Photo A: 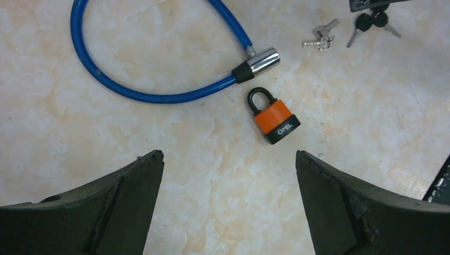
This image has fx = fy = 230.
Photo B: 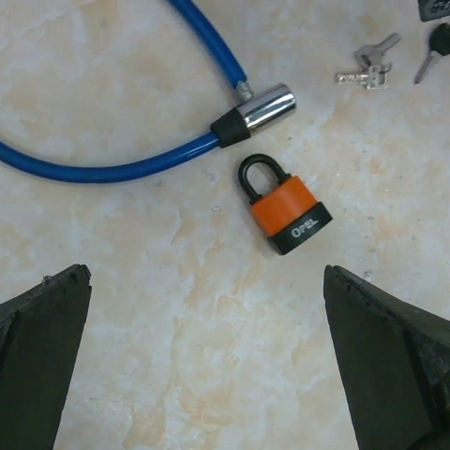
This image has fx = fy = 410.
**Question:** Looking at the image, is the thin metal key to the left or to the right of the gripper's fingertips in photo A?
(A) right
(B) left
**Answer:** (A)

